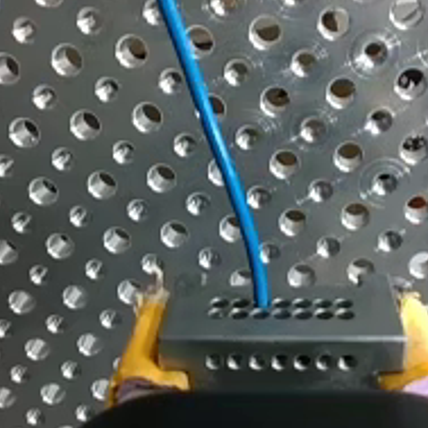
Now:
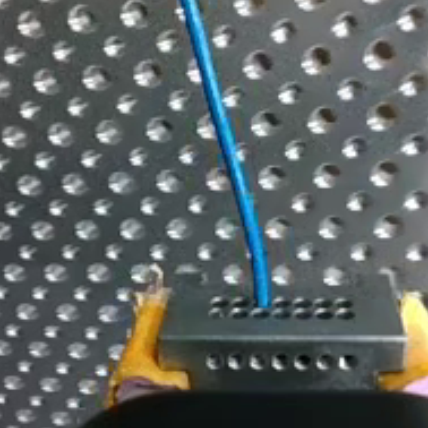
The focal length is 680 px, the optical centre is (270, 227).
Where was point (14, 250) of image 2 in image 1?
out of view
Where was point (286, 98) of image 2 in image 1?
[121, 157]
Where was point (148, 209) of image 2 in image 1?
out of view
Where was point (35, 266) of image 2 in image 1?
out of view
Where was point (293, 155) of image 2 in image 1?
[135, 215]
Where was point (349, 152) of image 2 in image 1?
[194, 209]
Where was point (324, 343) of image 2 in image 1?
moved
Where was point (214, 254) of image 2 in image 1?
[63, 325]
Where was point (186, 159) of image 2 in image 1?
[21, 227]
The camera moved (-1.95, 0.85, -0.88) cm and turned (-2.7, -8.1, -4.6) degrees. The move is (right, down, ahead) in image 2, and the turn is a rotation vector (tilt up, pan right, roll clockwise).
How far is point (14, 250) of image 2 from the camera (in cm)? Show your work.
In image 1: out of view, so can't triangulate
Estimated depth ~ 28.8 cm
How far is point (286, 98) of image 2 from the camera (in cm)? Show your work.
In image 1: (121, 157)
Lens distortion: small
With the camera's turn undone = (121, 157) rotated by (2.7, 8.1, 4.6) degrees = (226, 118)
Shift in x = 226 - 286 = -60 px
Pixels from centre = 226 - 270 = -44 px
Depth = (focal length * move right - pixels from centre * move ahead) / shift = (680 * (-1.95) - (-44) * (-0.88)) / (-60) = (-1326 - 38.72) / (-60) = -1364.72 / (-60) = 22.7 cm
